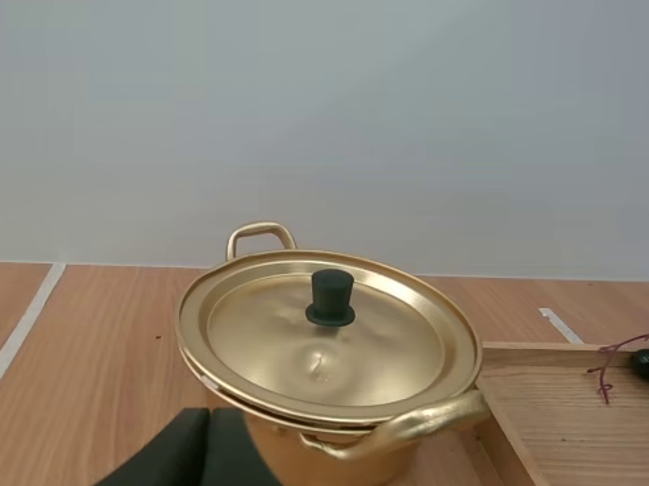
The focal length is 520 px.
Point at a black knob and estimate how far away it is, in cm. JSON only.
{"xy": [329, 310], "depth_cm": 28.1}
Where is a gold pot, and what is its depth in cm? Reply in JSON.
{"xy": [350, 362], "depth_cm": 26.2}
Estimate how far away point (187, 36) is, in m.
0.393
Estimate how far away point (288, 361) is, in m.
0.260
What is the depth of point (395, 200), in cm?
47.3
